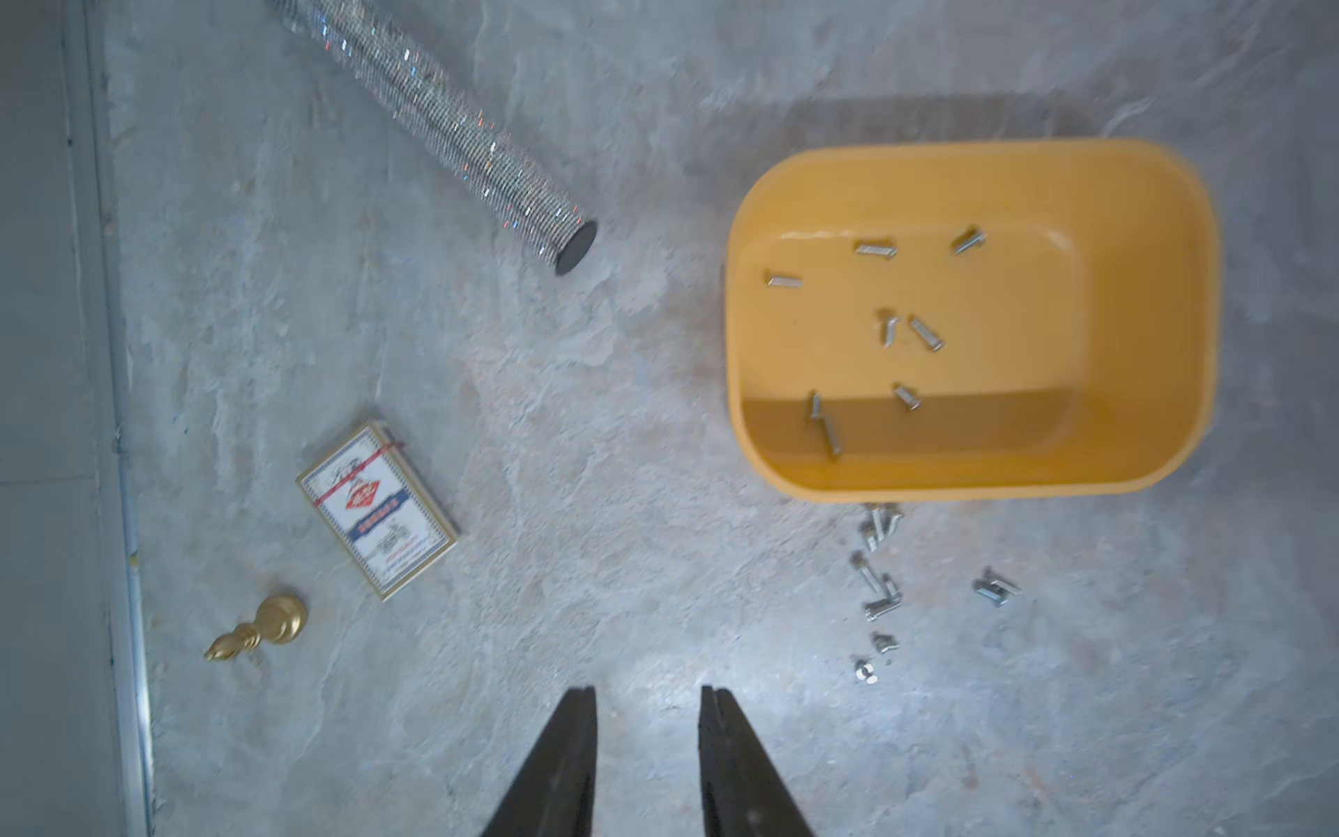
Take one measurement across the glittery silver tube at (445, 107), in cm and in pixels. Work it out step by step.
Actual size ≈ 3.4 cm
Edge pixels: (418, 137), (462, 90)
Size in the image = √((462 − 418)² + (137 − 90)²) = 64 px
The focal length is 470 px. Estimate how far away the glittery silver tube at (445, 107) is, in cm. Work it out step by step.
Depth = focal length × actual size / size in the image = 470 × 3.4 / 64 = 25.0 cm
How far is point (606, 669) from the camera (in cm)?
30.1
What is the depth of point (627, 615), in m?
0.300
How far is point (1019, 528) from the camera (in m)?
0.295
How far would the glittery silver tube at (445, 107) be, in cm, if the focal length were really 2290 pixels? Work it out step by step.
Depth = focal length × actual size / size in the image = 2290 × 3.4 / 64 = 121.7 cm
